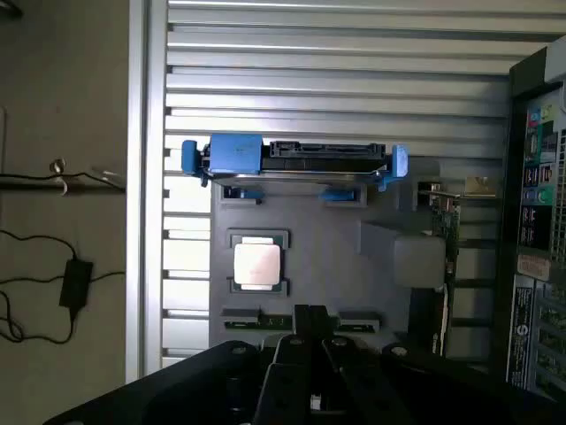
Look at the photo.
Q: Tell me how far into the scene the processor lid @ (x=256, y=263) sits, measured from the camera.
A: 32.0 cm
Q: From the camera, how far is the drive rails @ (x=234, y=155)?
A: 17.9 cm
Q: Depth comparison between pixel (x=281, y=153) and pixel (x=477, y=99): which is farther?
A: Pixel (x=477, y=99)
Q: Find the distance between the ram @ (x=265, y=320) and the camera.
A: 32.9 cm
